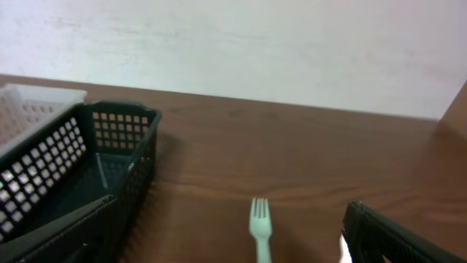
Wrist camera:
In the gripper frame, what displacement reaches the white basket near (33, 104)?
Left 304 mm, down 42 mm and forward 268 mm.
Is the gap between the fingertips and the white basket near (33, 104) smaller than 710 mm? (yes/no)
Yes.
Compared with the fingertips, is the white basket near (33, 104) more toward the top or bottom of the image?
Top.
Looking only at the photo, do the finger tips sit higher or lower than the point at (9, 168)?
Lower.
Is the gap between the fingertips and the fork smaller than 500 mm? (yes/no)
Yes.
